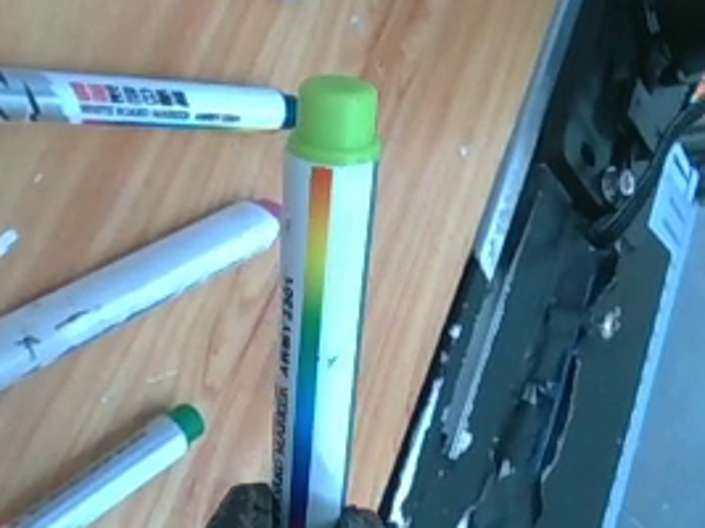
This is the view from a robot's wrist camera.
Okay, the spot at <526, 106> versus the spot at <357, 312>: which one's closer to the camera?

spot at <357, 312>

Where along the depth axis is the spot at <312, 109>, counting from the camera, in cm? Round it.

11

I want to know how far the spot at <357, 312> is from the spot at <592, 122>. In cm, please. Round it.

27

How far away from the viewer does the spot at <603, 460> sit, in cm? Round it.

39

